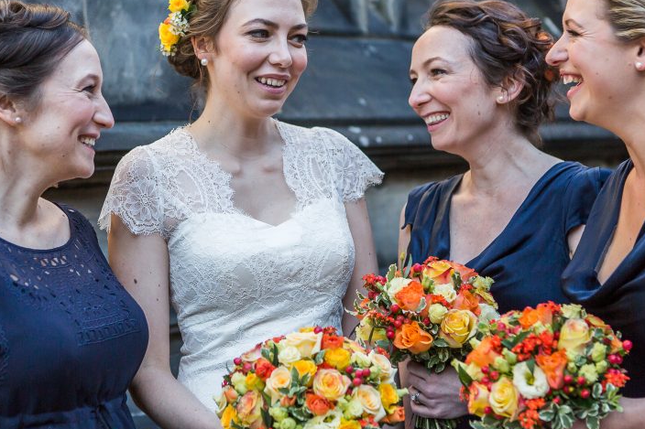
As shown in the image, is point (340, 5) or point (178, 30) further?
point (340, 5)

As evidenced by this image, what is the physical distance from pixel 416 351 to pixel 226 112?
1.17m

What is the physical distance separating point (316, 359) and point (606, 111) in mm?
1139

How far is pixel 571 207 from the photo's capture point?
3728mm

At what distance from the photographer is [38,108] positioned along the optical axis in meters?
3.08

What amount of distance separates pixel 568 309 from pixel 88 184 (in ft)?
8.25

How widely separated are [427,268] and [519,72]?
1.01 meters

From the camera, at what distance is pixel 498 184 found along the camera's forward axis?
394 centimetres

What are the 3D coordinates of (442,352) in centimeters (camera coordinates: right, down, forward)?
(36, 41, 325)

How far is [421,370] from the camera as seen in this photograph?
336 cm

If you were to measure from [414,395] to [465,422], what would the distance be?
40 centimetres

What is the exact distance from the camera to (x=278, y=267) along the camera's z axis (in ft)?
11.9

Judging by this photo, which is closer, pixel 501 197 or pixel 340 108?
pixel 501 197

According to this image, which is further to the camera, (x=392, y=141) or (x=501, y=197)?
(x=392, y=141)

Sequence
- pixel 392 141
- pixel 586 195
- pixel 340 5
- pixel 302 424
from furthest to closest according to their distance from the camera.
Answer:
pixel 340 5 → pixel 392 141 → pixel 586 195 → pixel 302 424

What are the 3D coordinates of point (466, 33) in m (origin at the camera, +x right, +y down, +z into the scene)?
(0.53, -0.67, 3.98)

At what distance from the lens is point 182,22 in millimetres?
3916

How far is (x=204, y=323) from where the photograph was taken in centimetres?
368

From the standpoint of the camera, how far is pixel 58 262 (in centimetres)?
310

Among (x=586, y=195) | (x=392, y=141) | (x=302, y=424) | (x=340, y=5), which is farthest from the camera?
(x=340, y=5)

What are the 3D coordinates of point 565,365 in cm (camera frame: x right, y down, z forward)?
(60, 37, 267)

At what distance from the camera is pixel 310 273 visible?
145 inches

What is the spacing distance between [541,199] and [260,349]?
1.30m
